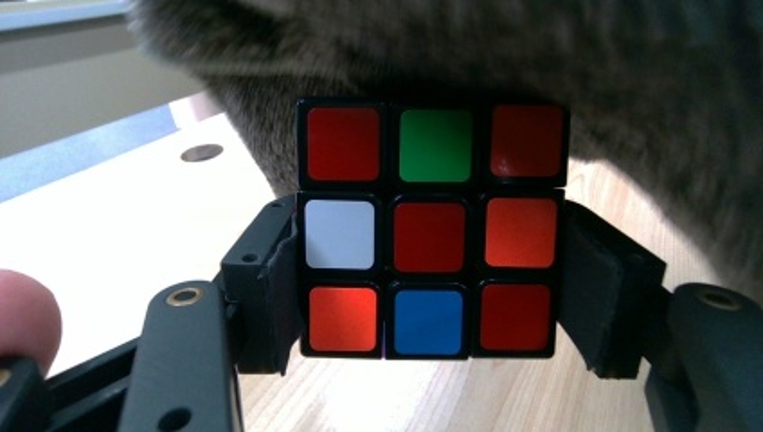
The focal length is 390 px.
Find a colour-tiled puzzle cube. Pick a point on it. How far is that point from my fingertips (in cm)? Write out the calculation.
Where the fingertips would meet: pixel (414, 241), depth ≈ 11.4 cm
Colour-tiled puzzle cube: pixel (430, 198), depth ≈ 8.9 cm
Ahead = object depth - fingertip depth = 8.9 - 11.4 = -2.5 cm
Right of the fingertips ≈ 0.2 cm
Down from the fingertips ≈ -1.1 cm
Straight-line distance = √(ahead² + right² + down²) = √((-2.5)² + 0.2² + (-1.1)²) = 2.7 cm
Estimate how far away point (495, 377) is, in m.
0.213
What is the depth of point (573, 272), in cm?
8.6
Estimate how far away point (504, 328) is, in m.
0.090
